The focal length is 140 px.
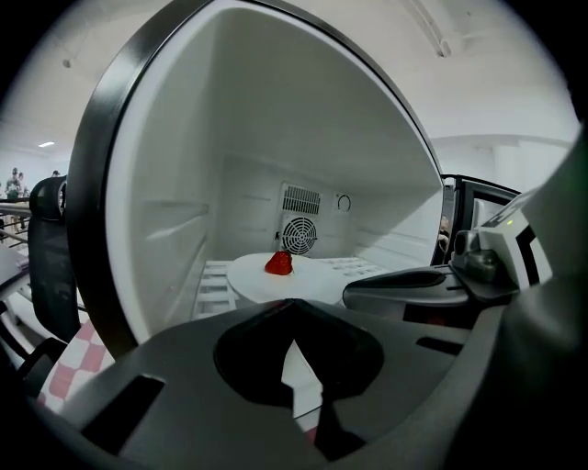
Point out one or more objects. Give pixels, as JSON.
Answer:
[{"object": "plate", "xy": [317, 280]}]

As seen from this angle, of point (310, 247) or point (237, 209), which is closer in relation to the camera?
point (237, 209)

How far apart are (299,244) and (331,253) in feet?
0.364

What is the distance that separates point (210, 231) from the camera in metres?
0.204

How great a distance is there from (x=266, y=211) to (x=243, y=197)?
48 mm

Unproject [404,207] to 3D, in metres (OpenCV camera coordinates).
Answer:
(0.237, -0.057, 0.247)

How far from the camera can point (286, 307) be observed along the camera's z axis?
92 mm

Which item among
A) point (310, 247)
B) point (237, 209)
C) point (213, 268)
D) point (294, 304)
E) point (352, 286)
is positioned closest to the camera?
point (294, 304)

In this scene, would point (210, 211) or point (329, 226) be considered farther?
point (329, 226)

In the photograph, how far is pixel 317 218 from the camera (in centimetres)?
30.8

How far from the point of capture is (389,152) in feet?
0.453

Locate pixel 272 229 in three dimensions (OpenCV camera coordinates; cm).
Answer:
(-4.1, -0.9, 26.2)

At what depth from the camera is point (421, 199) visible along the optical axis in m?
0.216

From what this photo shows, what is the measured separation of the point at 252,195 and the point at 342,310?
0.219 meters

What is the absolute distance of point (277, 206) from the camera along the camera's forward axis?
0.848ft

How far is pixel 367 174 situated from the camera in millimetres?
219

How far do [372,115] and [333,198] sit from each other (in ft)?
0.764

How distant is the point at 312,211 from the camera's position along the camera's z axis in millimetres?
298
